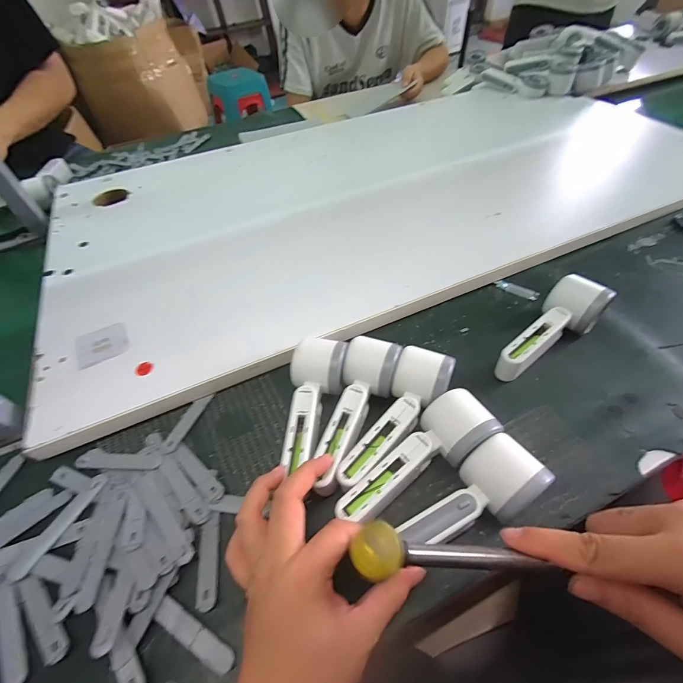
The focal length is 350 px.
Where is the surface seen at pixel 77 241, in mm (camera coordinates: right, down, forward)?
(-426, -162, 568)

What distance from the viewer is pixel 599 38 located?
86.1cm

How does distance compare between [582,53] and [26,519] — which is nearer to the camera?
[26,519]

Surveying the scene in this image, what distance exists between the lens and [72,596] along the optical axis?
0.928 ft

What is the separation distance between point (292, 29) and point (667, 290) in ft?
3.46

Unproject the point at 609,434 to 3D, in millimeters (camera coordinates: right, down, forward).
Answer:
(272, 94, 357)

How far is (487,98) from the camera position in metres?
0.85

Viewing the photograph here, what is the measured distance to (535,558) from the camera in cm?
22.0

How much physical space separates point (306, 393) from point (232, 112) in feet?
7.43

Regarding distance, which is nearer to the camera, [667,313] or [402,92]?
[667,313]

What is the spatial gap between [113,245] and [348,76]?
2.883 ft

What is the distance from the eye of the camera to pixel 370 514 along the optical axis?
285 millimetres

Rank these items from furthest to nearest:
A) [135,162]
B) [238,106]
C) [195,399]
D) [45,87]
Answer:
[238,106] → [45,87] → [135,162] → [195,399]

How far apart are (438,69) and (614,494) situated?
1203mm

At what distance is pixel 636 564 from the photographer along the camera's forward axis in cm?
19.4

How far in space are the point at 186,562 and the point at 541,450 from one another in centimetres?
34.2

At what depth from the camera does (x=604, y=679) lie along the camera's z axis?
13.53 inches

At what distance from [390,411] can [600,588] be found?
0.610 feet

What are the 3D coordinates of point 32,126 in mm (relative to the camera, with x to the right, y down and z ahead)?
(-746, -518, 849)

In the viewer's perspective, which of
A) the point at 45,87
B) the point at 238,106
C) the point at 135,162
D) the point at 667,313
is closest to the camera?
the point at 667,313

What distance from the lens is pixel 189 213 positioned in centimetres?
66.1

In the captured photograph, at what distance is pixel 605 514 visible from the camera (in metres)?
0.24
